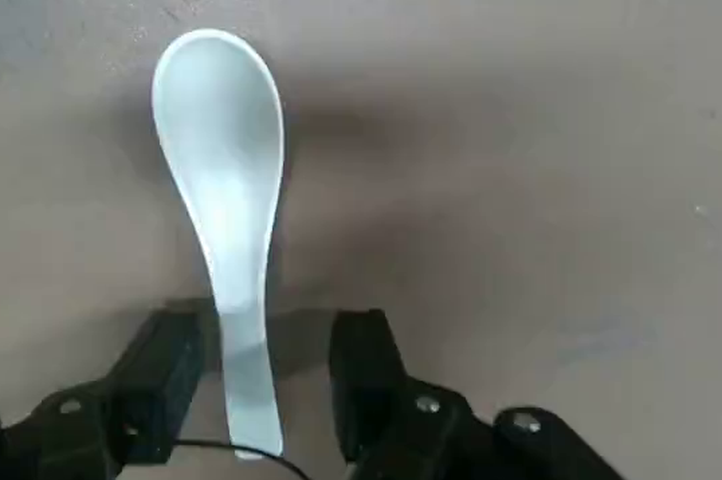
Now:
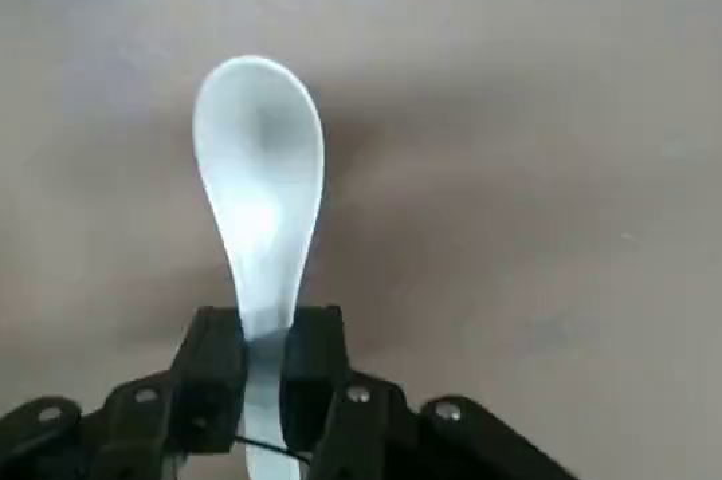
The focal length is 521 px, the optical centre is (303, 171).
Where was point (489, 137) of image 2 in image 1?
[517, 79]
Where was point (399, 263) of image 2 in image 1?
[396, 253]
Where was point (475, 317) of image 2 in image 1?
[498, 323]
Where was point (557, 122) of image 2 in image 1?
[610, 57]
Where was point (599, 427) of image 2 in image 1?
[659, 463]
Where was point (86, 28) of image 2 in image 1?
out of view
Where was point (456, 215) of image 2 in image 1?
[473, 186]
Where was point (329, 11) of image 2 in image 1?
out of view
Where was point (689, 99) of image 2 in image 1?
out of view
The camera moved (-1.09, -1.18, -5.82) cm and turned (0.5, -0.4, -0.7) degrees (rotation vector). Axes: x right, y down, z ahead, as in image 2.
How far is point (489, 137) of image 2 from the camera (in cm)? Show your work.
Same point in image 1: (517, 79)
Lens distortion: small
Corrected for the turn = (517, 79) rotated by (-0.5, 0.4, 0.7) degrees = (522, 86)
Disparity in y = 86 − 137 = -51 px
Pixels from centre = 86 − 171 = -85 px
Depth = (focal length × move down − pixels from centre × move ahead) / disparity = (521 × (-1.18) − (-85) × (-5.82)) / (-51) = (-614.78 − 494.7) / (-51) = -1109.48 / (-51) = 21.8 cm
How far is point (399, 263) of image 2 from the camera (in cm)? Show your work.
Same point in image 1: (396, 253)
Lens distortion: small
Corrected for the turn = (396, 253) rotated by (-0.5, 0.4, 0.7) degrees = (399, 259)
Disparity in y = 259 − 263 = -4 px, too small to triangulate
Depth ≈ 22.6 cm
